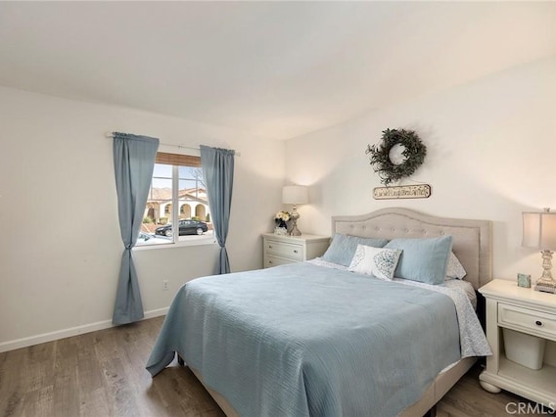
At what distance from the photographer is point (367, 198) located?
343 centimetres

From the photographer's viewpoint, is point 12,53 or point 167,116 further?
point 167,116

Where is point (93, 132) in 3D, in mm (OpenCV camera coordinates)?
(-1955, -802, 2970)

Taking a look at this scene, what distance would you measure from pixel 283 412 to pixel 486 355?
1631 millimetres

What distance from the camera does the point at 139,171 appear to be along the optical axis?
3.20 meters

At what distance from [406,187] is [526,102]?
111 centimetres

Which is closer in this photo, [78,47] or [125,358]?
[78,47]

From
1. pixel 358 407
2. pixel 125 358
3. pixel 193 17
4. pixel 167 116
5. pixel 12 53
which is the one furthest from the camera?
pixel 167 116

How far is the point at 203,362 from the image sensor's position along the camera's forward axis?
6.04ft

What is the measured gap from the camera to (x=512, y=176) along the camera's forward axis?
2.42 meters

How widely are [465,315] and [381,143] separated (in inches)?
75.0

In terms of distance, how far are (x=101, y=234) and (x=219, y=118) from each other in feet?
6.21

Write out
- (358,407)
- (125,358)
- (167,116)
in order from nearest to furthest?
(358,407) < (125,358) < (167,116)

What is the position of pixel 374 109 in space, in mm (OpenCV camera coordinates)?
(1062, -1103, 3271)

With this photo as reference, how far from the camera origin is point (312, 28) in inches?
71.7

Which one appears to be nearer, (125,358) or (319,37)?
(319,37)

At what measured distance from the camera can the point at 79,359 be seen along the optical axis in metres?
2.39

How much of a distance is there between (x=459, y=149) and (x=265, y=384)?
2.56m

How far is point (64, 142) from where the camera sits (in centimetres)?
281

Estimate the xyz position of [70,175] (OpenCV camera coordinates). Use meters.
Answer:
(-2.11, -0.33, 2.85)

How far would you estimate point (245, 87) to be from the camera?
2.66 meters

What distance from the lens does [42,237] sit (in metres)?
2.69

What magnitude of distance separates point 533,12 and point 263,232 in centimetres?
345
